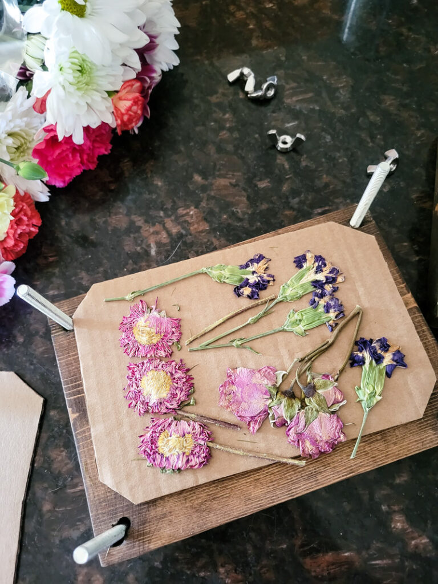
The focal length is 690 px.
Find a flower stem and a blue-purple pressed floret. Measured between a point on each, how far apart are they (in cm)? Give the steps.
Flower stem: at (154, 287), depth: about 45.3 cm
Blue-purple pressed floret: at (378, 355), depth: about 43.3 cm
Difference across the image: about 14.9 cm
Depth difference = 45.3 - 43.3 = 2.0 cm
Distance = sqrt(difference across the image^2 + depth difference^2) = sqrt(14.9^2 + 2.0^2) = 15.0 cm
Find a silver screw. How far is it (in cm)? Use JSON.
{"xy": [374, 186], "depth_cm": 43.7}
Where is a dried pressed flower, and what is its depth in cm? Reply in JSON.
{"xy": [224, 274], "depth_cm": 45.3}
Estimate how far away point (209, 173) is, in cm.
52.3
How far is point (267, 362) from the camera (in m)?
0.437
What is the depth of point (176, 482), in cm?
41.3
